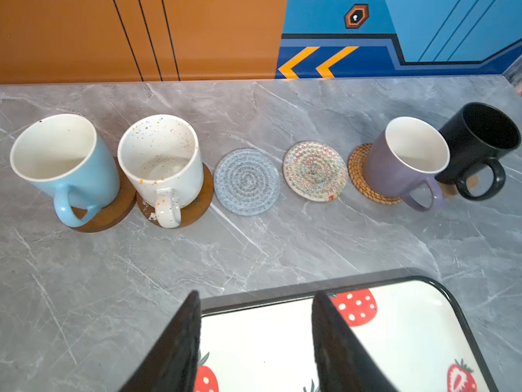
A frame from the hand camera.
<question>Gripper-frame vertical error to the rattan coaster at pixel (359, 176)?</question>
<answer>down by 11.5 centimetres</answer>
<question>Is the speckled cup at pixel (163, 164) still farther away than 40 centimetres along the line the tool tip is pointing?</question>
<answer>no</answer>
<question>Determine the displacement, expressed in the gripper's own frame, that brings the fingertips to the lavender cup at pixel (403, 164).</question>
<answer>right by 19.4 centimetres, down by 5.9 centimetres, forward by 22.5 centimetres</answer>
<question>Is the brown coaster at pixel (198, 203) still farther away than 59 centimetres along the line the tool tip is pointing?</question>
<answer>no</answer>
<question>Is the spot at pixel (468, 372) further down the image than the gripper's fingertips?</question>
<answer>yes</answer>
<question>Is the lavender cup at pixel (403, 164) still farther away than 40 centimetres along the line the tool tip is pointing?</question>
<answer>no</answer>
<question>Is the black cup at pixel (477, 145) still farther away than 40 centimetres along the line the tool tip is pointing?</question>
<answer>no</answer>
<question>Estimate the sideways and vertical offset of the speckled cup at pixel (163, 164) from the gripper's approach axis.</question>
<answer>left by 13.5 centimetres, down by 8.2 centimetres</answer>
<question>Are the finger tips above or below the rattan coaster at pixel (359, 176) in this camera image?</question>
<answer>below</answer>
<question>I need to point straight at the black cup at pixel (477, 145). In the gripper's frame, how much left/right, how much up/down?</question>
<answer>right by 30.7 centimetres, down by 4.6 centimetres</answer>
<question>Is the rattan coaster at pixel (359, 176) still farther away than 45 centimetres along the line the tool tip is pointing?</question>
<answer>no</answer>
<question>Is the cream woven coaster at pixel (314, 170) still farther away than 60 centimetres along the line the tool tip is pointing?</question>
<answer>no</answer>
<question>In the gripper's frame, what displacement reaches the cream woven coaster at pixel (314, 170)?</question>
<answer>right by 9.8 centimetres, down by 10.5 centimetres, forward by 29.8 centimetres</answer>
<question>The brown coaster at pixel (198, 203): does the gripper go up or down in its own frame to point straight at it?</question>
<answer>down</answer>
